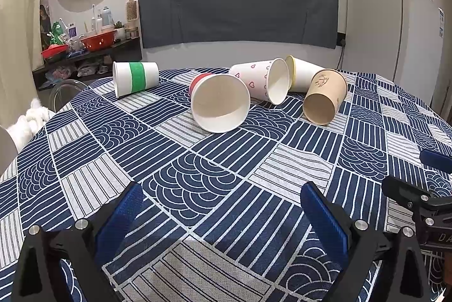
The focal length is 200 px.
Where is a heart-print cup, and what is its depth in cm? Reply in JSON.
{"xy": [262, 80], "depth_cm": 27.6}
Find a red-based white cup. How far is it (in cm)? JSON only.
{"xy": [220, 103], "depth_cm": 25.3}
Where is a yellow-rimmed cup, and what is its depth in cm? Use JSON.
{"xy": [305, 75], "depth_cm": 32.3}
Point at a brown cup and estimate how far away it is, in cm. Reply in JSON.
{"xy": [326, 101], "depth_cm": 23.7}
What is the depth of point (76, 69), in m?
0.780
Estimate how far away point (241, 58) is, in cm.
104.1
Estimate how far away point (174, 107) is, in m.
0.313
